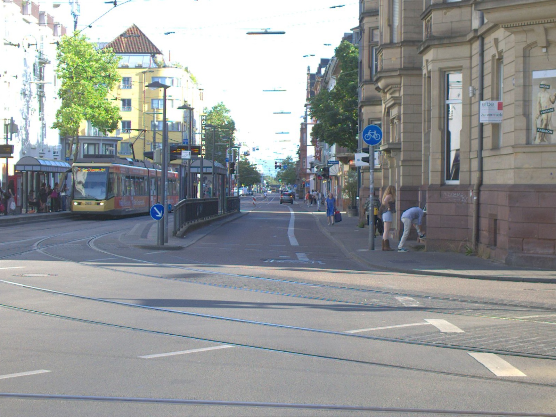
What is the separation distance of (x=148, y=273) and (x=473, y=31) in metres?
13.4

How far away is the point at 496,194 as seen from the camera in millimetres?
28449

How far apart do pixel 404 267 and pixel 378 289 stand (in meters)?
6.79

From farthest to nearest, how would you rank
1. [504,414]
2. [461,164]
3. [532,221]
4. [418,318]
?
[461,164] > [532,221] > [418,318] > [504,414]

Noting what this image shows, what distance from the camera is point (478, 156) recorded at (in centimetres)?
3034

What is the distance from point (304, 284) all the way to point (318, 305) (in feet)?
10.7

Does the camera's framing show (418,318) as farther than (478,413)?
Yes

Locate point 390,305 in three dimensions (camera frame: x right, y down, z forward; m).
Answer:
(1.52, 1.31, 16.09)

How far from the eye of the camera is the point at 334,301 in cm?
1654

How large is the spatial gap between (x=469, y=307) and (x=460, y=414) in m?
7.59

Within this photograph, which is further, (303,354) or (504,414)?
(303,354)

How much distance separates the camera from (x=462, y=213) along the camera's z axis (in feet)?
100

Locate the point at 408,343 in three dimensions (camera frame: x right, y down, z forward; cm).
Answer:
(132, 135, 1203)

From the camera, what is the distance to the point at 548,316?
586 inches

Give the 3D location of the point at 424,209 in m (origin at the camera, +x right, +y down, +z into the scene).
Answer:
(3.87, 0.03, 31.44)

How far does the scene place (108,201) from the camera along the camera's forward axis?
6215cm

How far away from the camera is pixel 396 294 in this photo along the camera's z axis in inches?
696

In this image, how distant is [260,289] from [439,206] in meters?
13.8

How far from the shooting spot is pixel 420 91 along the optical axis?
3872 cm

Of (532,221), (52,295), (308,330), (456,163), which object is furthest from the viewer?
(456,163)

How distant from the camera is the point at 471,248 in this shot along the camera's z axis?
30379mm

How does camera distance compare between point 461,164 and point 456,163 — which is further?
point 461,164

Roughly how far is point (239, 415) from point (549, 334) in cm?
578
